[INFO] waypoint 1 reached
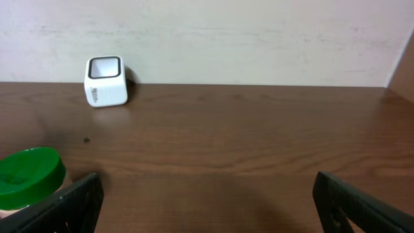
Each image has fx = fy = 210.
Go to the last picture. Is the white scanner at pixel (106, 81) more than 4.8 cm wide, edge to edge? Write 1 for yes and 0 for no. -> 1
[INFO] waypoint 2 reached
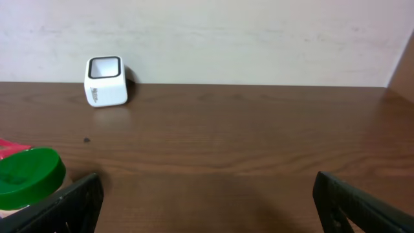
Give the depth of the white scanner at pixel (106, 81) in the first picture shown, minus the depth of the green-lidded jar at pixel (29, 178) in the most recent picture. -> 26.7 cm
